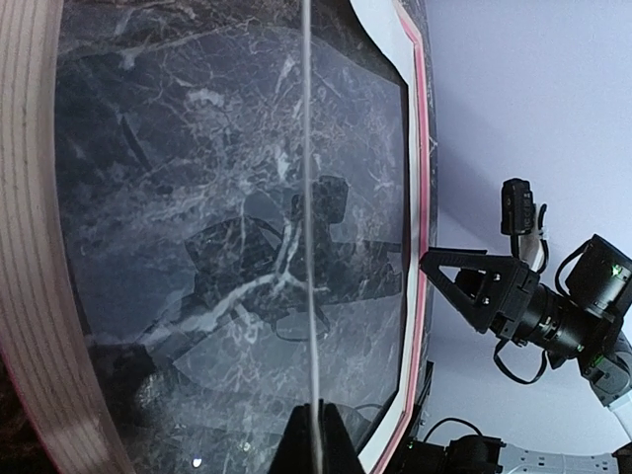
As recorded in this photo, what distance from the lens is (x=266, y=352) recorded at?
13.9 centimetres

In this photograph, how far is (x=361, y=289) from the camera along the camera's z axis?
22.7 centimetres

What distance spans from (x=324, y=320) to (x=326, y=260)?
0.03 m

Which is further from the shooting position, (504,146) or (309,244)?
(504,146)

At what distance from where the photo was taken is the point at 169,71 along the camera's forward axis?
8.6 centimetres

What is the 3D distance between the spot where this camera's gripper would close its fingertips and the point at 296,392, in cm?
7.5

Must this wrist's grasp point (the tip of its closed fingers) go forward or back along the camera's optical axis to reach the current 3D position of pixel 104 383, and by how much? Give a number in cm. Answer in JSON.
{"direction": "back", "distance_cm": 1.8}

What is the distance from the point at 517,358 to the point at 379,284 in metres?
0.45

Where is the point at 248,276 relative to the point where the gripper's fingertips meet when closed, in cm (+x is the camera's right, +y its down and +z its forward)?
(-2.5, -3.9, 3.4)

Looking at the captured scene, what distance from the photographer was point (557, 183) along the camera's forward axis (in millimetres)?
436

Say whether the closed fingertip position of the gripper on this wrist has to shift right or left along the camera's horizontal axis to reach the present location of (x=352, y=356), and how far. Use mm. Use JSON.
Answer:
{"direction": "right", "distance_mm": 28}

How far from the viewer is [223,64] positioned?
0.10 meters

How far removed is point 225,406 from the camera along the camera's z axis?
11.7 cm

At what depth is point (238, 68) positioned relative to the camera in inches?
4.36

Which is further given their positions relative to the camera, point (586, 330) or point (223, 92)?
point (586, 330)

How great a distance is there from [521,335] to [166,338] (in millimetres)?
307

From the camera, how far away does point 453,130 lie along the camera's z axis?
50.7 centimetres

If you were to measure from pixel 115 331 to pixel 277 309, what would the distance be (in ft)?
0.25

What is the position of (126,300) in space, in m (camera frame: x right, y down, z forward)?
(-0.049, 0.017, 0.082)

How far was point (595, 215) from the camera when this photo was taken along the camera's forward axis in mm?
408

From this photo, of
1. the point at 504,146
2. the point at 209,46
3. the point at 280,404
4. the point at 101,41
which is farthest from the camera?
the point at 504,146

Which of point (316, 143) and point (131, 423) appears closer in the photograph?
point (131, 423)

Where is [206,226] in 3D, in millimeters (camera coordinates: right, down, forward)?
(-32, -4, 106)

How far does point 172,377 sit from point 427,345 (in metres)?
0.48

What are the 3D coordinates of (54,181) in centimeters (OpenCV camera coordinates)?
(-5.8, -1.3, 6.2)

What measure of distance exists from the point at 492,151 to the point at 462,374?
418mm

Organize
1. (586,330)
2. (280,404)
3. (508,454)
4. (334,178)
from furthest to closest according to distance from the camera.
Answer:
1. (508,454)
2. (586,330)
3. (334,178)
4. (280,404)
